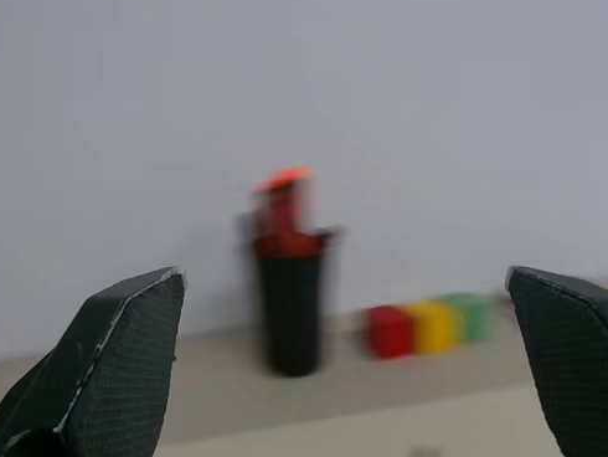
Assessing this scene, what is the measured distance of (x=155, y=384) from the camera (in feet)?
0.269

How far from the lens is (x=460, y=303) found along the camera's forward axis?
1.687 ft

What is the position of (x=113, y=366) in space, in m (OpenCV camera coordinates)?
(-0.026, 0.019, 0.066)

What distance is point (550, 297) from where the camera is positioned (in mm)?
85

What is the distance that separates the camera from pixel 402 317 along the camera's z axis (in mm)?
491

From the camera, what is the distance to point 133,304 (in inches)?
2.97

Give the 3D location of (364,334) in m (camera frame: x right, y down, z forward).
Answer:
(0.065, 0.116, 0.533)

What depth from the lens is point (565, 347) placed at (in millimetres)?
80

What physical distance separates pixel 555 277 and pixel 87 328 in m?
0.080

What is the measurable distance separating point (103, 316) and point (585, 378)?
7.3 centimetres

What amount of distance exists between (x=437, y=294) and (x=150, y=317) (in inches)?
22.87

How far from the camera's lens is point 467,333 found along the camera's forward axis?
510 millimetres

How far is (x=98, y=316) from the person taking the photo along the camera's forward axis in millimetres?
71

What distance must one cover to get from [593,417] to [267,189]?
0.383 metres

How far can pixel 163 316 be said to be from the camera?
0.089m

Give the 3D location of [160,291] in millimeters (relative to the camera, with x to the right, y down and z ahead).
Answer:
(-26, 11, 88)
